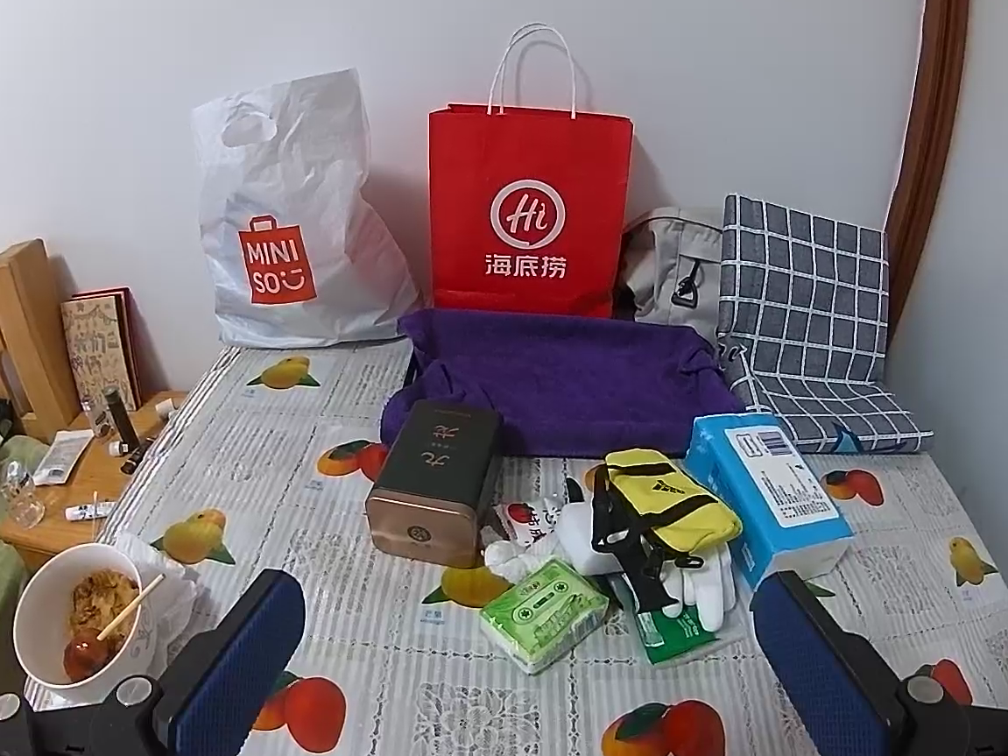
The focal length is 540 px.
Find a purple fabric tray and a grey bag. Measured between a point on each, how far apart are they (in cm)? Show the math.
Purple fabric tray: pixel (571, 387), depth ≈ 58.5 cm
Grey bag: pixel (668, 272), depth ≈ 65.1 cm
Gap across the image ≈ 20.1 cm
Depth gap = 65.1 - 58.5 = 6.6 cm
Straight-line distance = sqrt(gap across the image^2 + depth gap^2) = sqrt(20.1^2 + 6.6^2) = 21.2 cm
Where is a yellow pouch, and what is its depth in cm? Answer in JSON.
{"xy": [682, 514], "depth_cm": 35.0}
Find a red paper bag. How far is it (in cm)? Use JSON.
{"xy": [527, 190], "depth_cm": 56.9}
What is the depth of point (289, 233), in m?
0.493
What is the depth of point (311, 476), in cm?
45.8
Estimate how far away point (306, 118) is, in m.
0.428
